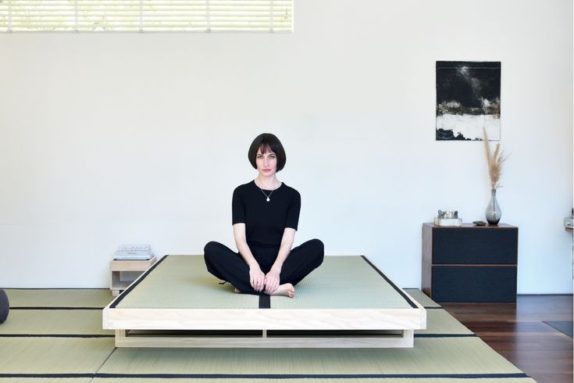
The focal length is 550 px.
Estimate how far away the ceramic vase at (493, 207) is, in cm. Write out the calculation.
Endpoints: (493, 189), (493, 225)
True size: about 28.5 cm
Size in the image = 225 - 189 = 36 px
Depth = focal length * true size / size in the image = 550 * 28.5 / 36 = 435.4 cm
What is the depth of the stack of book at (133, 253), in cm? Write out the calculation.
Endpoints: (113, 254), (154, 254)
True size: about 32.0 cm
Size in the image = 154 - 113 = 41 px
Depth = focal length * true size / size in the image = 550 * 32.0 / 41 = 429.3 cm
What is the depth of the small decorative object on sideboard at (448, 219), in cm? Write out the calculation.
Endpoints: (434, 219), (462, 220)
True size: about 22.1 cm
Size in the image = sqrt((462 - 434)^2 + (220 - 219)^2) = 28 px
Depth = focal length * true size / size in the image = 550 * 22.1 / 28 = 434.1 cm
